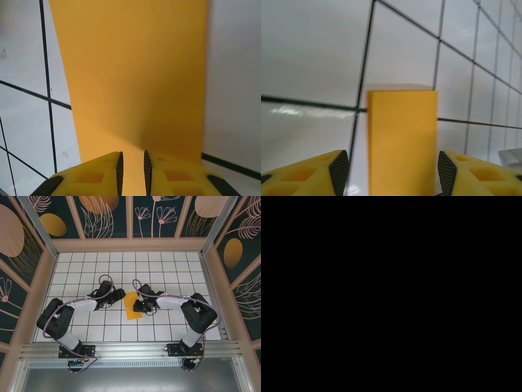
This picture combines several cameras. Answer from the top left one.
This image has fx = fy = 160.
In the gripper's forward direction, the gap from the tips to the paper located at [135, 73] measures 2.0 centimeters.
